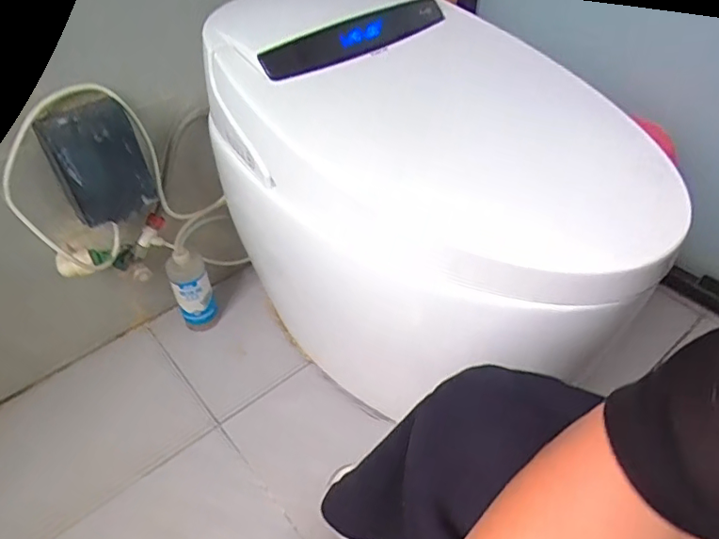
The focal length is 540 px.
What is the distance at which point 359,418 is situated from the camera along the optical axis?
858mm

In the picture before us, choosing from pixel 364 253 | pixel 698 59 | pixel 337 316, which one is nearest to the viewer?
pixel 698 59

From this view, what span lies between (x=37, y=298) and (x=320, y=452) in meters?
0.526

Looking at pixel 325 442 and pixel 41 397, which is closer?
pixel 325 442

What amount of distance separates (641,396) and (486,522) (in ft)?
0.346

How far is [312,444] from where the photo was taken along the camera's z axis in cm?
83.2

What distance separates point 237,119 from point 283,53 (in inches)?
7.52

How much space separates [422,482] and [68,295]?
2.488 feet

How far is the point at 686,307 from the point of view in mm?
1000

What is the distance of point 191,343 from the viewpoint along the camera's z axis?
3.136ft

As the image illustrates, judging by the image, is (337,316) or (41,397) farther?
(41,397)

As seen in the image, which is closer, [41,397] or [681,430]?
[681,430]

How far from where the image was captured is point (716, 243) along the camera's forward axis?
88.5 cm

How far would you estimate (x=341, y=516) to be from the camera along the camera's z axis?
0.544 metres

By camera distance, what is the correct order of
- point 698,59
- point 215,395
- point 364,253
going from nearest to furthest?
point 698,59 → point 364,253 → point 215,395

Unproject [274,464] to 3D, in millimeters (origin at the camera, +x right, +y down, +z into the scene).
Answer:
(-129, 294, 818)

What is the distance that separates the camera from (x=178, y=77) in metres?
0.805

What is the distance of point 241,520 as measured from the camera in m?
0.757

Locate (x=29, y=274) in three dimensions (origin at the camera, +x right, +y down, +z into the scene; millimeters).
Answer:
(-527, 8, 863)

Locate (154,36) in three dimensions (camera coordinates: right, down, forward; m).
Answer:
(-0.298, -0.339, 0.785)

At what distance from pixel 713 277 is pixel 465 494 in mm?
831

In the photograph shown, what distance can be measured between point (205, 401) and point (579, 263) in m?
0.645

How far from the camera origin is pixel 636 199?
70.8 cm
